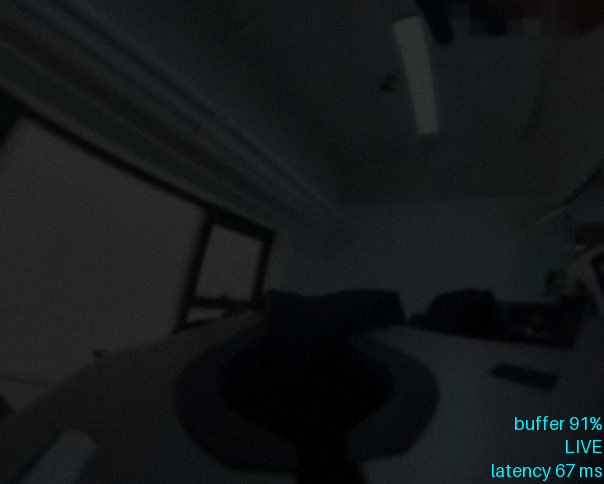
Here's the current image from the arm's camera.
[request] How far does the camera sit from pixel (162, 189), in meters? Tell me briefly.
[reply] Roughly 1.52 m from the viewpoint.
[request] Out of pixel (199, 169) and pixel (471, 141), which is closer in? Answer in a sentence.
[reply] Pretty sure it's pixel (199, 169).
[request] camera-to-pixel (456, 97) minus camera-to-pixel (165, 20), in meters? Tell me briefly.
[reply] About 0.98 m.
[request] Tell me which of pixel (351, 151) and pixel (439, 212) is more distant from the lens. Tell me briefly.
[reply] Farther: pixel (351, 151)
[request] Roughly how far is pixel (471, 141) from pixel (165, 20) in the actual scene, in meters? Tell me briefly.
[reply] Around 3.86 m.
